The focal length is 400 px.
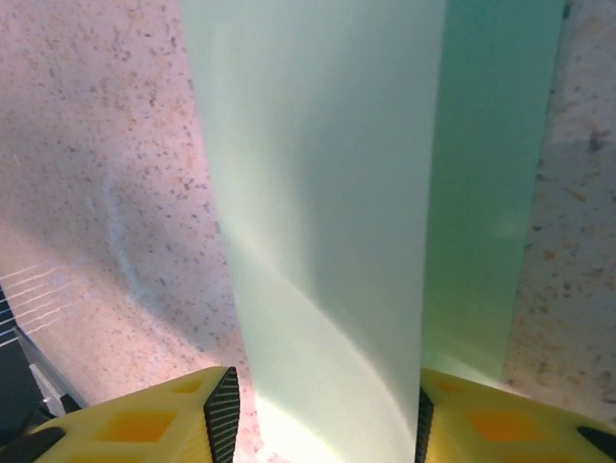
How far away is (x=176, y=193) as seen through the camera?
16.0 centimetres

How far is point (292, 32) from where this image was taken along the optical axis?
0.10 meters

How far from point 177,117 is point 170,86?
0.01m

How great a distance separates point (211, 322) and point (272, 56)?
120mm

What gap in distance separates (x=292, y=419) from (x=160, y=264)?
0.10m

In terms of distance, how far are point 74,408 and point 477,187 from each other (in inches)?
24.73

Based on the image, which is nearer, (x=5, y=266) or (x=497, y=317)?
(x=497, y=317)

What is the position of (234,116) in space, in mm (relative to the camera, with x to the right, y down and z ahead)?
(-22, -35, 122)

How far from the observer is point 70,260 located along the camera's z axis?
0.30 metres

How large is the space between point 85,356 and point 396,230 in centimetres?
39.2

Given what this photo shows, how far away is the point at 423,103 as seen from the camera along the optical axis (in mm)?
83

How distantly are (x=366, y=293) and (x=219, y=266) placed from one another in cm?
6.9

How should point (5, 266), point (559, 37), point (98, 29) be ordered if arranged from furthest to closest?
point (5, 266) > point (98, 29) > point (559, 37)

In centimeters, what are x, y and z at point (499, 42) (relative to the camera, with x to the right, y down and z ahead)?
(3.4, -3.3, 6.9)

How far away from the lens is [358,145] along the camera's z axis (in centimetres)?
9.7

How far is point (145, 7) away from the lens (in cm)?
13.2

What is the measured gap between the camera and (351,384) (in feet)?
0.42

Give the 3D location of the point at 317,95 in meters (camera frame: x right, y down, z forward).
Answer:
(0.002, -0.034, 0.100)

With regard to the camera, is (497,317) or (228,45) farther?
(228,45)

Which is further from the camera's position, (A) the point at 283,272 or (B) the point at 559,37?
(A) the point at 283,272

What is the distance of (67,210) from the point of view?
259 millimetres

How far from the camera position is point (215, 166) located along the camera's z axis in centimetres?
13.7

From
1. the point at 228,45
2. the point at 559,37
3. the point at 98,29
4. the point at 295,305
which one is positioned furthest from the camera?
the point at 98,29
